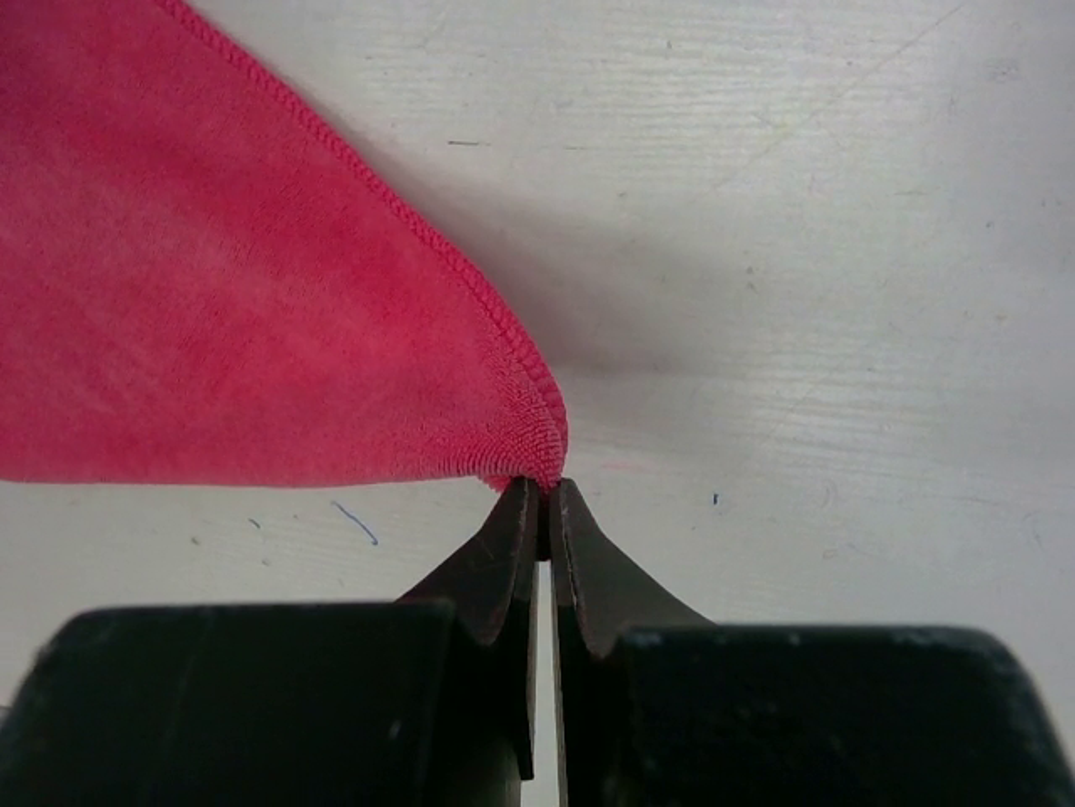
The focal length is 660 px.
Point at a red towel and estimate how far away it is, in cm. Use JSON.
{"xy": [229, 310], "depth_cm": 22.2}
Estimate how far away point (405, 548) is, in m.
0.26
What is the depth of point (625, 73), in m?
0.19
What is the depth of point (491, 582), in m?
0.09
